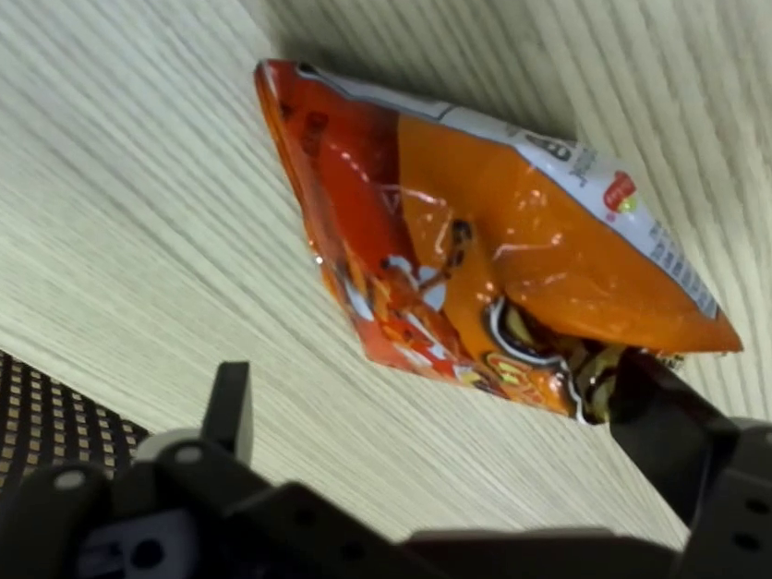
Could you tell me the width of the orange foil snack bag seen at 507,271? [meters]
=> 0.062
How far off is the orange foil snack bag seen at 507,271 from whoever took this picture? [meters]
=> 0.139
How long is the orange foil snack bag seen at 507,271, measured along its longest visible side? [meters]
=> 0.098
